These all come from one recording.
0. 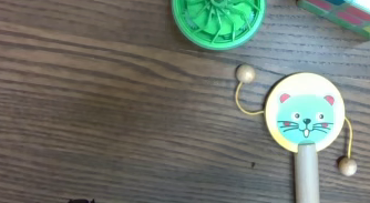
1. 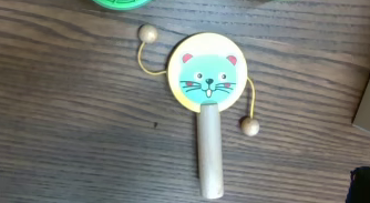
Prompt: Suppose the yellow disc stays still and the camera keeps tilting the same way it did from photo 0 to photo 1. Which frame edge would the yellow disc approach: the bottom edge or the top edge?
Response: the top edge

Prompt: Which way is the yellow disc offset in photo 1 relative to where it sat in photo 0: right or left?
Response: left

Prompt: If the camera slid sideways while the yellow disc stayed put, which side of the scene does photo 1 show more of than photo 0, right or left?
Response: right

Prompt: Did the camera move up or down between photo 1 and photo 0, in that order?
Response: up

